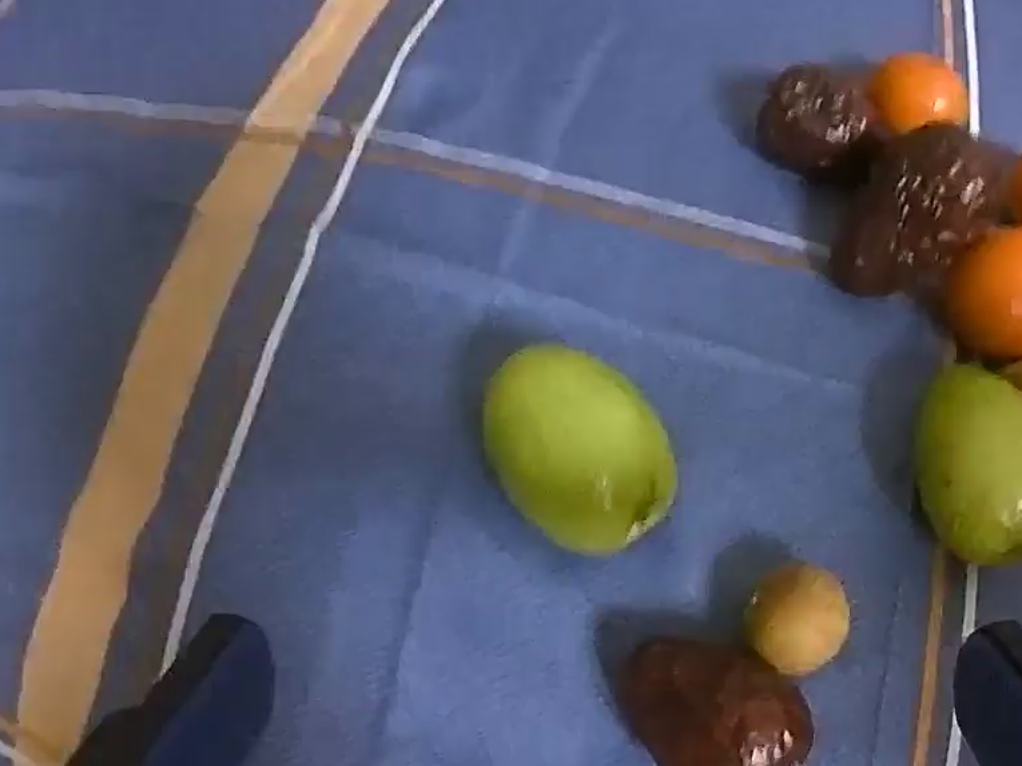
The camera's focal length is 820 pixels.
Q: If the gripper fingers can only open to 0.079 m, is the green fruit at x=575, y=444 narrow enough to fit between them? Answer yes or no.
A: yes
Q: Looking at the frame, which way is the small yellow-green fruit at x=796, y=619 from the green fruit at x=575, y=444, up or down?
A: down
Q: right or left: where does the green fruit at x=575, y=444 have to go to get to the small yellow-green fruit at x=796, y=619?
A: right
